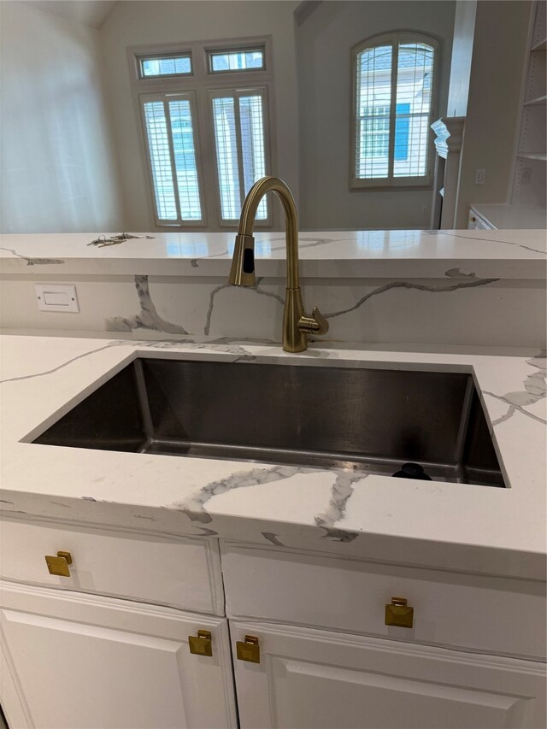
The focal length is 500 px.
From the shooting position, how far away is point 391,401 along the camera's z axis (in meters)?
1.06

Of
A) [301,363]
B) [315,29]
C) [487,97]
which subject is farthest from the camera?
[315,29]

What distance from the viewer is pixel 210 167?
6.12m

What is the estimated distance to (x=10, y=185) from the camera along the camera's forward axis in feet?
14.9

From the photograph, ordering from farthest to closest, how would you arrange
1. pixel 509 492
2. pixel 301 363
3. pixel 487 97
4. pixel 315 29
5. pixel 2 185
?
pixel 315 29 > pixel 2 185 > pixel 487 97 > pixel 301 363 > pixel 509 492

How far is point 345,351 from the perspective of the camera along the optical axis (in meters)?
1.08

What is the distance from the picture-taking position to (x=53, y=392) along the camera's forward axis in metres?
0.95

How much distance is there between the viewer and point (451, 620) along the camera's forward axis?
0.65 metres

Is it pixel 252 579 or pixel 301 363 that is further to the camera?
pixel 301 363

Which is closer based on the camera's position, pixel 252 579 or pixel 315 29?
pixel 252 579

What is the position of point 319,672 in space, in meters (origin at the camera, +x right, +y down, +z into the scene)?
(0.07, 0.46, 0.75)

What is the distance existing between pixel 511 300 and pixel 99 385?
86cm

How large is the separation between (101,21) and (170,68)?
915mm

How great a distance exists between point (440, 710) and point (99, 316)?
105 cm

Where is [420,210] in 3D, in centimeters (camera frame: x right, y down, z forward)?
(181, -189, 611)

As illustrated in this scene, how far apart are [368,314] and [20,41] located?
5.25 m

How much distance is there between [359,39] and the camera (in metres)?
5.53

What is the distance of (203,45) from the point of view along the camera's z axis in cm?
565

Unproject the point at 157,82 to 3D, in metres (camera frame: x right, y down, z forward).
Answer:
(-1.38, -3.35, 5.91)

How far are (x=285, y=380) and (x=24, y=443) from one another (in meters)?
0.53

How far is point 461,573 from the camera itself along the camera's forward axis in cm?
62

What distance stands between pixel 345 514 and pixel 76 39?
21.3 feet
